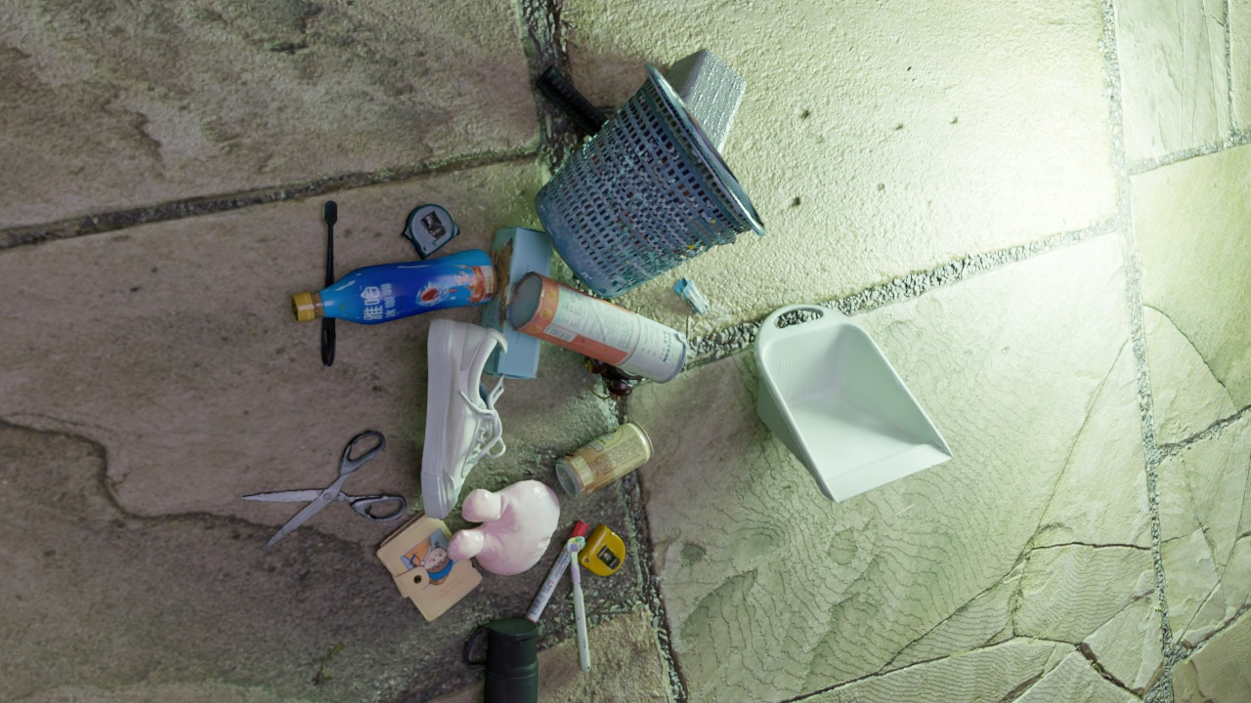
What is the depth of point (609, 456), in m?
1.104
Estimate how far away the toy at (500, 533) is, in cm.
105.9
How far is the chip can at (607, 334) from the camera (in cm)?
103.3
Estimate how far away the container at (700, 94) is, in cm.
114.5
